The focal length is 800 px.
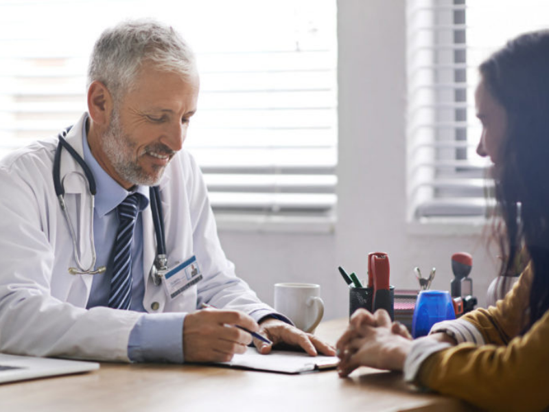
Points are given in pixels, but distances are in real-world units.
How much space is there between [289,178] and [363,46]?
0.51 meters

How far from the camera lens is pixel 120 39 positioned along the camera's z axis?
1839 millimetres

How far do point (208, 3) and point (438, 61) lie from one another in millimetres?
815

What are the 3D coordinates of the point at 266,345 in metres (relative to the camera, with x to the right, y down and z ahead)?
(-0.02, 0.27, 1.53)

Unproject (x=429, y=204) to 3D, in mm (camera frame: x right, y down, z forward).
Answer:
(502, -6, 2597)

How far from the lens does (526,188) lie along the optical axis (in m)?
1.30

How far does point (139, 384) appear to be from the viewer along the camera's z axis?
3.99ft

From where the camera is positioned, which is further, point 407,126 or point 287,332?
point 407,126

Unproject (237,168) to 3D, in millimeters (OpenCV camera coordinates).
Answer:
(-128, -130, 2771)

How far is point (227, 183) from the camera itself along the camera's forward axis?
2.78 metres

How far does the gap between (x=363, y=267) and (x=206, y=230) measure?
0.65 meters

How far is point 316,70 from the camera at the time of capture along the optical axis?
8.69 feet

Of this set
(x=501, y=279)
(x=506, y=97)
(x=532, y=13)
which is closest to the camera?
(x=506, y=97)

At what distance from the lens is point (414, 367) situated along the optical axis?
1.21 metres

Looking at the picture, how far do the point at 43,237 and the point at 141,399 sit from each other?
64 cm

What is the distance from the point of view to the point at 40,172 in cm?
177

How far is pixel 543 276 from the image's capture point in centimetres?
132

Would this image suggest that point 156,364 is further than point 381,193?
No

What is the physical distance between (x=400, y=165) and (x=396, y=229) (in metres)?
0.20

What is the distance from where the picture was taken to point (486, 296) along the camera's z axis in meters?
2.26

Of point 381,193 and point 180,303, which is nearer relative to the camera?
point 180,303

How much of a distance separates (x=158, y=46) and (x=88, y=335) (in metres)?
0.73

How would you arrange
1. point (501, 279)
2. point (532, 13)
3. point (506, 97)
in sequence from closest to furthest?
point (506, 97), point (501, 279), point (532, 13)
